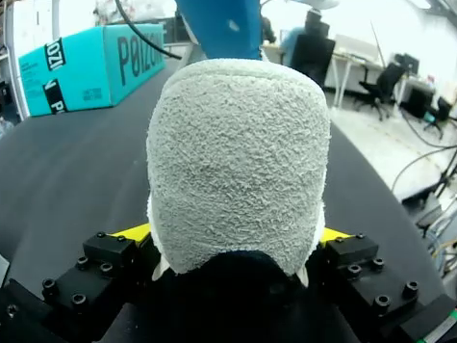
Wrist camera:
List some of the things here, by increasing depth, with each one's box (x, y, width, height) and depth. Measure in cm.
1. turquoise cardboard box: [19, 24, 145, 92]; 28.4 cm
2. black office chair: [355, 63, 51, 58]; 237.0 cm
3. white desk: [331, 53, 53, 54]; 240.6 cm

